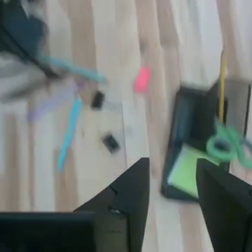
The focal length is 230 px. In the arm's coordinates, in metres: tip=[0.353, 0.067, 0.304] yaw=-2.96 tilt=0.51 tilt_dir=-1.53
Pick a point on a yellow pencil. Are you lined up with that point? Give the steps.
Yellow pencil: at (222, 77)
Going straight down, the gripper lands at: (144, 161)
Error right in the image ≈ 0.118 m
Error up in the image ≈ 0.132 m
Image right, in the arm's axes = (cos(yaw), sin(yaw)) = (cos(-2.96), sin(-2.96)) = (-0.984, -0.181)
Image up, in the arm's axes = (-sin(yaw), cos(yaw)) = (0.181, -0.984)
Move = error right × image right + error up × image up = 0.118 × (-0.984, -0.181) + 0.132 × (0.181, -0.984) = (-0.092, -0.151) m
New position = tip + move = (0.353, 0.067) + (-0.092, -0.151) = (0.261, -0.084) m
Length of the move = √((-0.092)² + (-0.151)²) = 0.177 m
Lined up (within 0.02 m)? 0.177 ≥ 0.02, so no
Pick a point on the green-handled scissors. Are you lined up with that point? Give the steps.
Green-handled scissors: at (232, 148)
Going straight down, the gripper lands at: (144, 161)
Error right in the image ≈ 0.111 m
Error up in the image ≈ 0.017 m
Image right, in the arm's axes = (cos(yaw), sin(yaw)) = (cos(-2.96), sin(-2.96)) = (-0.984, -0.181)
Image up, in the arm's axes = (-sin(yaw), cos(yaw)) = (0.181, -0.984)
Move = error right × image right + error up × image up = 0.111 × (-0.984, -0.181) + 0.017 × (0.181, -0.984) = (-0.106, -0.037) m
New position = tip + move = (0.353, 0.067) + (-0.106, -0.037) = (0.247, 0.030) m
Length of the move = √((-0.106)² + (-0.037)²) = 0.112 m
Lined up (within 0.02 m)? 0.112 ≥ 0.02, so no
